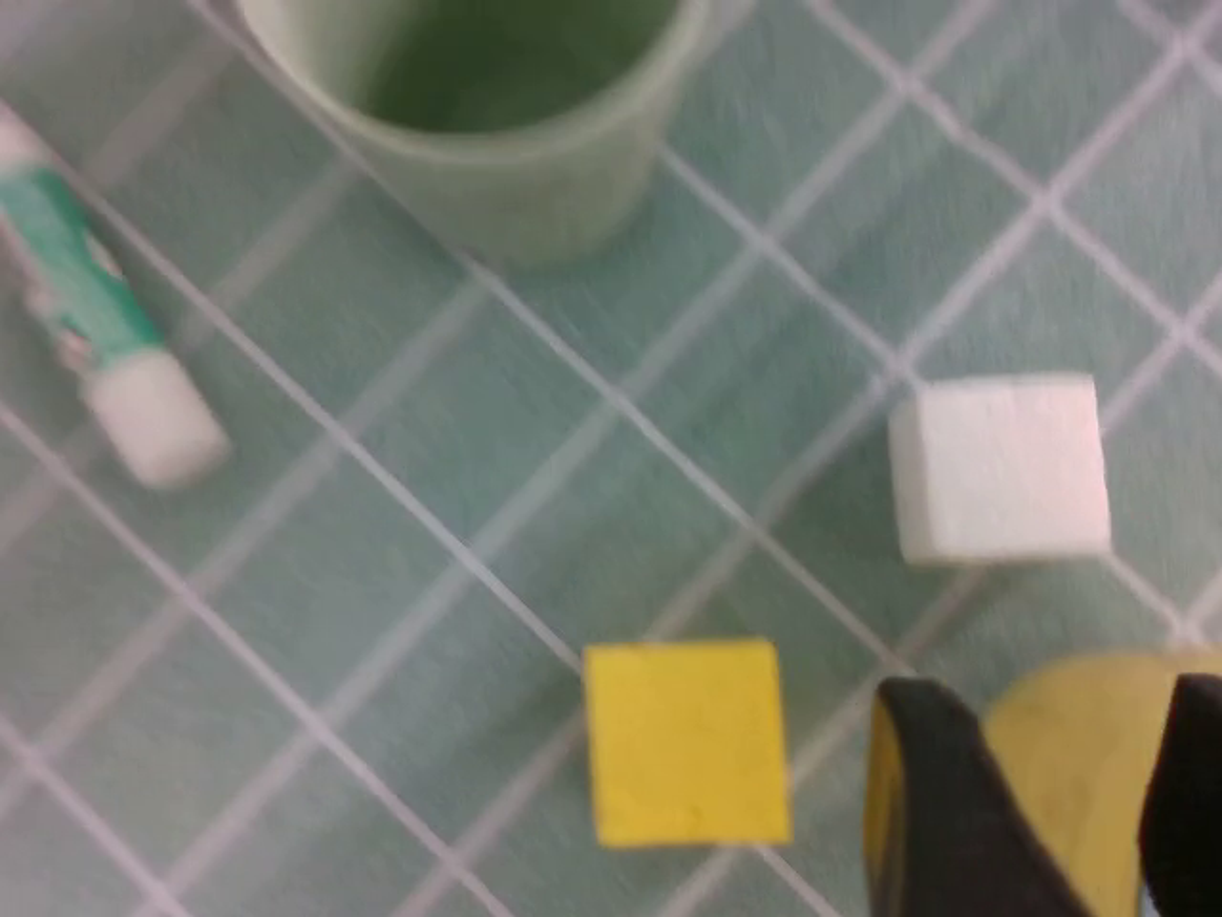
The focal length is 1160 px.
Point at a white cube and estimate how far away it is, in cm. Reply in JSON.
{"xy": [997, 470], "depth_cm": 24.2}
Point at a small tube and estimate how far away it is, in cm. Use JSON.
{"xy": [105, 335], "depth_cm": 26.7}
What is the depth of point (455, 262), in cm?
29.2
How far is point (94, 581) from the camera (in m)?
0.28
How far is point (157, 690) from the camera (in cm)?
27.6
